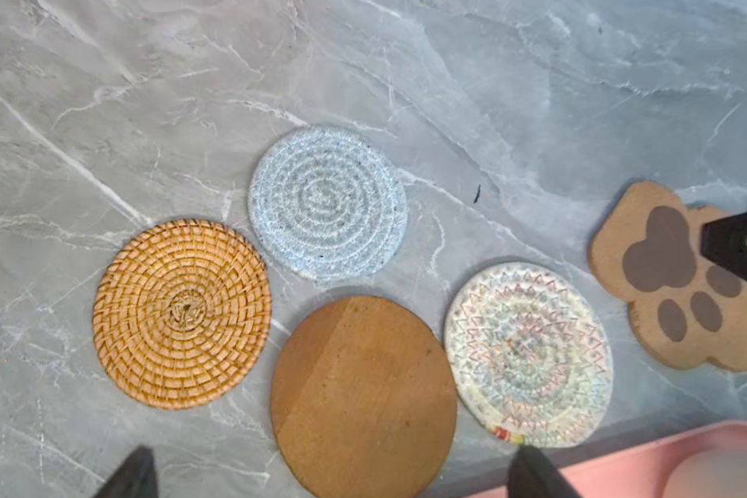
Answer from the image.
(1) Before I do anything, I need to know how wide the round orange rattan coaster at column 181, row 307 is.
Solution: 4.1 inches
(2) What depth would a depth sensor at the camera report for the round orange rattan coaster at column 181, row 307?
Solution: 12.9 inches
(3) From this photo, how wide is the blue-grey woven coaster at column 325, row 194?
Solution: 4.2 inches
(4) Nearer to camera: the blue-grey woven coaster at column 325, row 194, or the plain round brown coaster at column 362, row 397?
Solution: the plain round brown coaster
